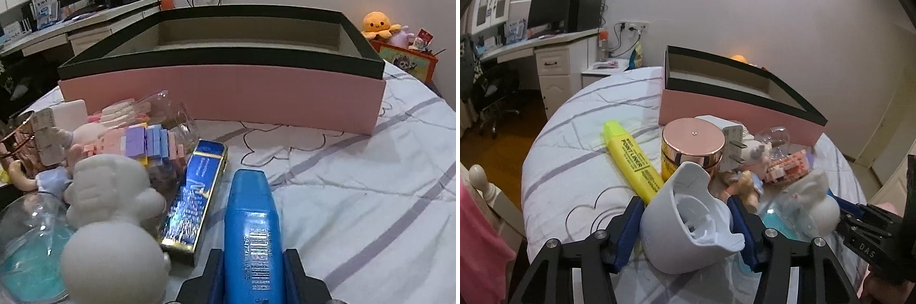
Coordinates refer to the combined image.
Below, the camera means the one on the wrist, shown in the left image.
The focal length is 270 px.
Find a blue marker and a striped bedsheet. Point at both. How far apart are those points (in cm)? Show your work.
Blue marker: at (254, 241), depth ≈ 11.1 cm
Striped bedsheet: at (409, 197), depth ≈ 14.6 cm
Difference across the image ≈ 9.8 cm
Depth difference = 14.6 − 11.1 = 3.5 cm
Total distance = √(difference across the image² + depth difference²) = √(9.8² + 3.5²) = 10.4 cm
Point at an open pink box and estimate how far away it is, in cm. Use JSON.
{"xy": [222, 97], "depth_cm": 19.1}
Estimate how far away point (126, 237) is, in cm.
9.4
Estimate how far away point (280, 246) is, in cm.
11.2
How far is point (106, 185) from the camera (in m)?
0.098
